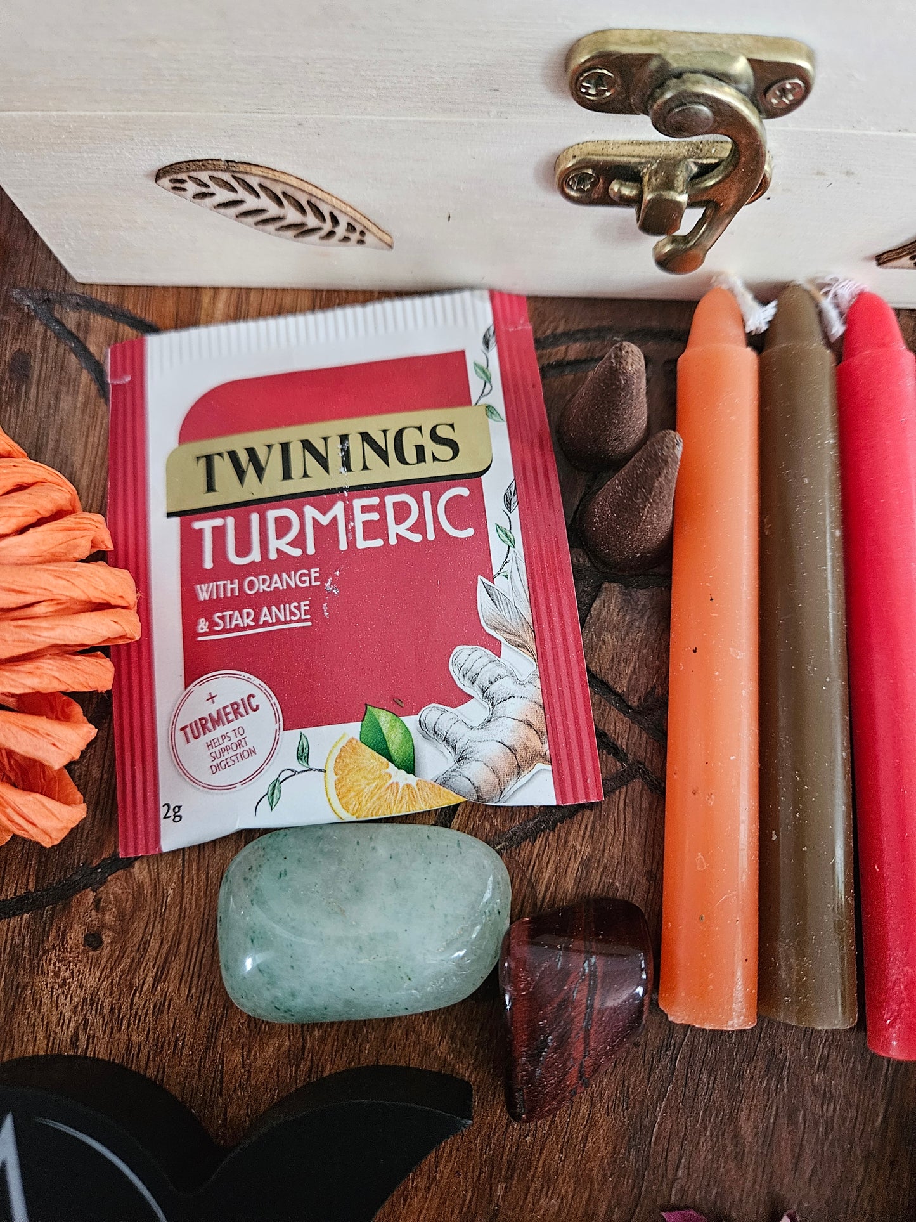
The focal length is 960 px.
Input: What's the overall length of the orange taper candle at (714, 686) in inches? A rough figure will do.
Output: 4 inches
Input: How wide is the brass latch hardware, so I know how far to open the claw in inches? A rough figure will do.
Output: 1 inch
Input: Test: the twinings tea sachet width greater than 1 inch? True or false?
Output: True
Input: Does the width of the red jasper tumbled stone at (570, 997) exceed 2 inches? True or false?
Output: False
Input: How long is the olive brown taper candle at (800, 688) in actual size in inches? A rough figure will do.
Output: 4 inches
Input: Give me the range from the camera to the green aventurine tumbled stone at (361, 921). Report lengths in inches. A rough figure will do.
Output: 5 inches
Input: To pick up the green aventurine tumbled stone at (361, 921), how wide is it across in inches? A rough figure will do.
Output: 1 inch
